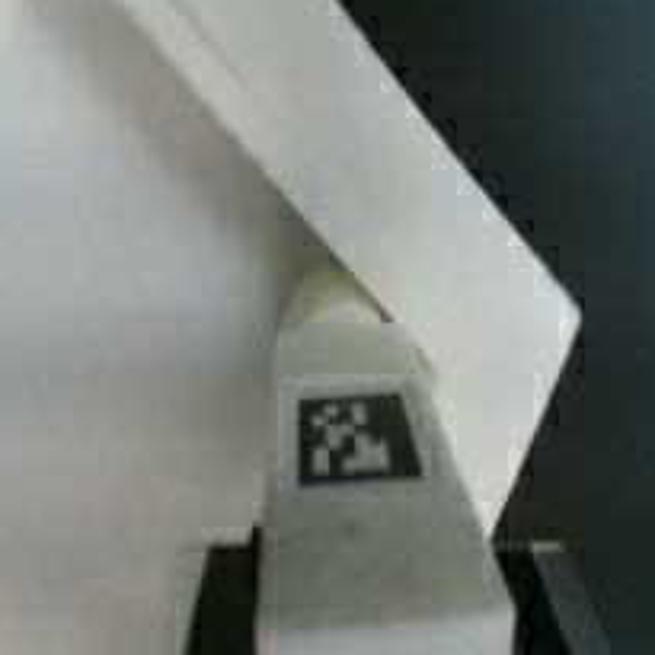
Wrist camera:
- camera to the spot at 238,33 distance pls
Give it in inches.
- 4.5 in.
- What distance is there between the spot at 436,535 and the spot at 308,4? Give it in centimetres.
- 7.4 cm.
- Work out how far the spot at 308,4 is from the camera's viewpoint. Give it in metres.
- 0.113 m.
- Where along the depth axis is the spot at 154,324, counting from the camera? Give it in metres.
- 0.150 m.
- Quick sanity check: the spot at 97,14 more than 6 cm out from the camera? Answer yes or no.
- Yes.
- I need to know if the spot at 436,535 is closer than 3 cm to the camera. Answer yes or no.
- No.
